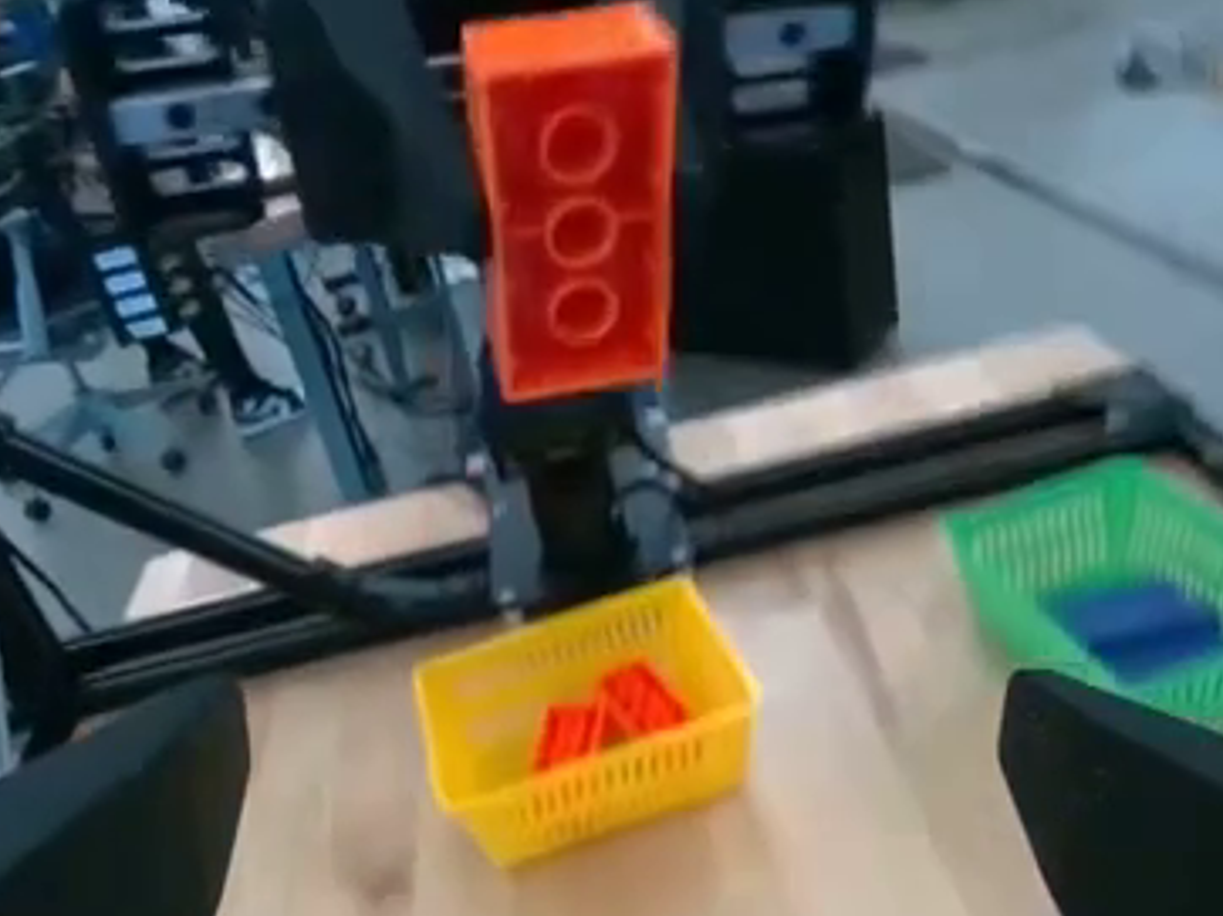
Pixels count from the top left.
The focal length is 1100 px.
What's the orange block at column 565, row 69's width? That'd be about 3.2 centimetres.
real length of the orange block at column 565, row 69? About 6.9 centimetres, I think.
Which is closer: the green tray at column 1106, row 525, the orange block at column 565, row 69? The orange block, I think.
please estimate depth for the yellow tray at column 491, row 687 The yellow tray at column 491, row 687 sits about 57.6 centimetres away.
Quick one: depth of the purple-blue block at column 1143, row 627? Roughly 51.3 centimetres from the viewpoint.
